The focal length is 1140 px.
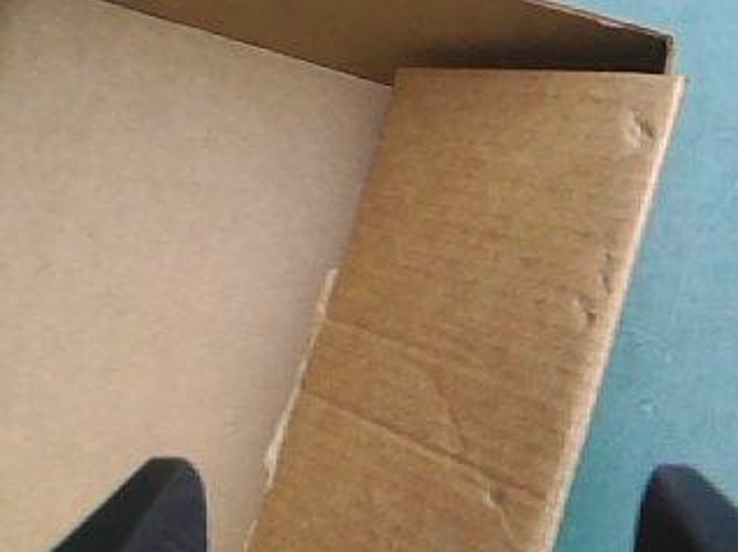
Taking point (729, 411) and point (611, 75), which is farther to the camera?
point (729, 411)

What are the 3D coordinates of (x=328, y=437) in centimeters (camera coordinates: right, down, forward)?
(-1.0, 4.0, 28.8)

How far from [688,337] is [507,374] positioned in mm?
118

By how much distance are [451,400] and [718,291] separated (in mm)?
124

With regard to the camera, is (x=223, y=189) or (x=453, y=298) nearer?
(x=453, y=298)

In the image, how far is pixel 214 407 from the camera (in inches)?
13.88

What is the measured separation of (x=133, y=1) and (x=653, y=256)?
6.95 inches

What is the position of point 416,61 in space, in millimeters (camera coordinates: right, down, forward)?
(13, -60, 315)

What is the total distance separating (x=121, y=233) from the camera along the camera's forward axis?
14.04 inches

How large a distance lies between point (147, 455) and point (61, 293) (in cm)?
5.6

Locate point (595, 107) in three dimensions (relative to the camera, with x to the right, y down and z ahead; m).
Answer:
(0.049, -0.037, 0.248)

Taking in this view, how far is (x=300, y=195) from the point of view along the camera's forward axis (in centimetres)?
35.6

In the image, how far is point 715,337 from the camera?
341mm

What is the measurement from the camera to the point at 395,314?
0.283 m

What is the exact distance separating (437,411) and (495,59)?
0.093 metres

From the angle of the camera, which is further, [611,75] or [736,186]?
[736,186]

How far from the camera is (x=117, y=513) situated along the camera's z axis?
0.105 meters

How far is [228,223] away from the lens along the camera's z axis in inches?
14.07

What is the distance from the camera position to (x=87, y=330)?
35.3 centimetres

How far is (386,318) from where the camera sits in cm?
28.6

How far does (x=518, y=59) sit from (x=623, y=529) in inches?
5.72
